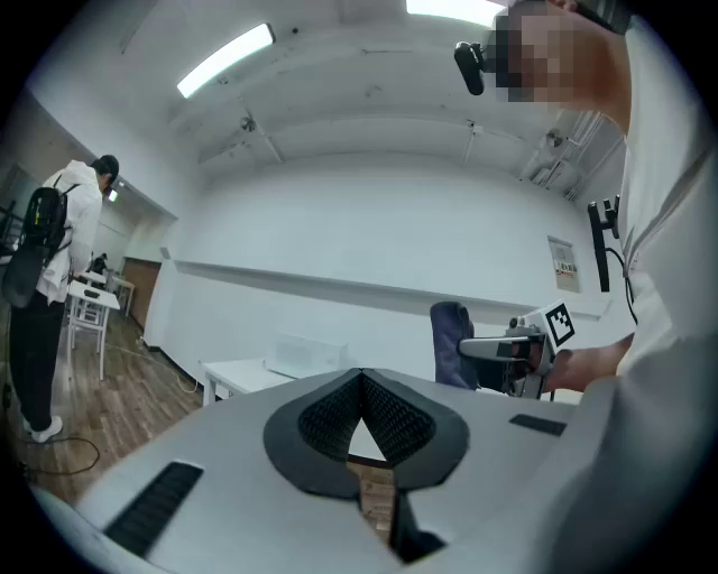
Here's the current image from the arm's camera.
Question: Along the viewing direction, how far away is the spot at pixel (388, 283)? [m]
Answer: 1.24 metres.

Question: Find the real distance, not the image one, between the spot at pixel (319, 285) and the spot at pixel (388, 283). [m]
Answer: 0.63 metres.

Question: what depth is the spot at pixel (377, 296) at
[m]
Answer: 1.39 metres.

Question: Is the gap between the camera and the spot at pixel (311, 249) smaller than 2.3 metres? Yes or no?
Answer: Yes.

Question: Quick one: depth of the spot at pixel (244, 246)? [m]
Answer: 1.58 metres.

